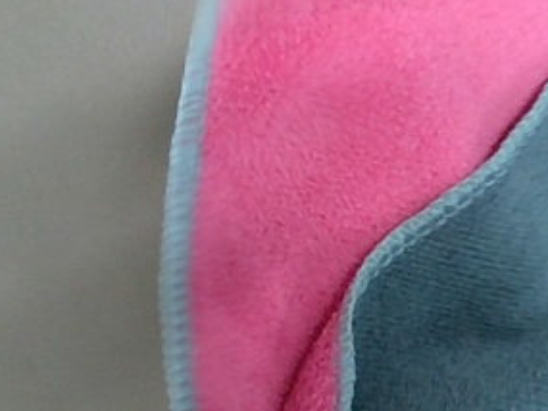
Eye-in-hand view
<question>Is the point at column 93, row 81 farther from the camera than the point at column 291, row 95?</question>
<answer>Yes</answer>
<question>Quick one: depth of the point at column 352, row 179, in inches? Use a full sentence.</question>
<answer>The scene depth at the point at column 352, row 179 is 7.3 in.</answer>
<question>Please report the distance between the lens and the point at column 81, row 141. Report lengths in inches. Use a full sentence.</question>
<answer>The z-distance from the camera to the point at column 81, row 141 is 12.3 in.</answer>
